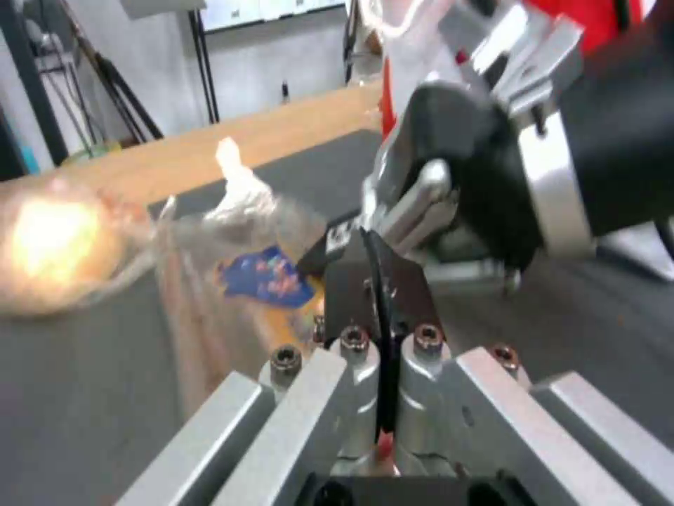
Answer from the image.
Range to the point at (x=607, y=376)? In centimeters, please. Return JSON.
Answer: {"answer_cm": 17.0}
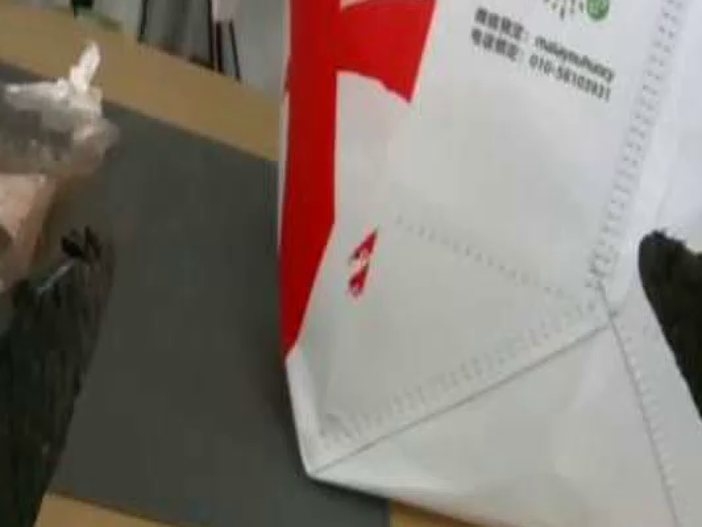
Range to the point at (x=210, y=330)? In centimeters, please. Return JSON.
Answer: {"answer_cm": 35.6}
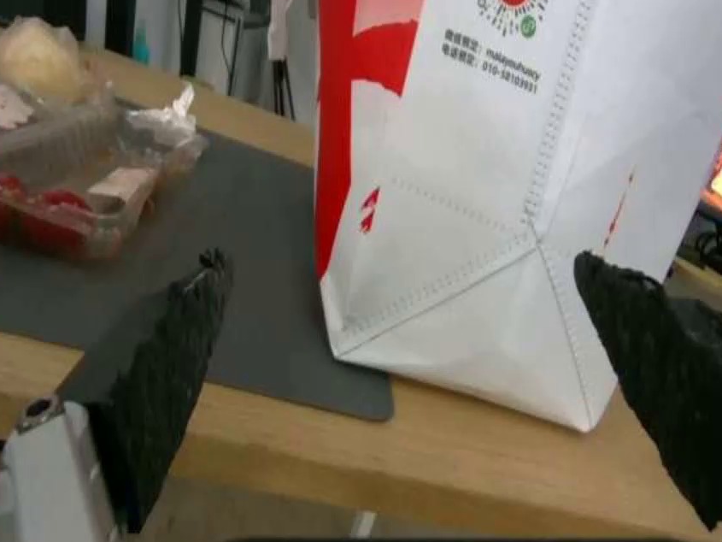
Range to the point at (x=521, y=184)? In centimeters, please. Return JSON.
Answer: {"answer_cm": 24.7}
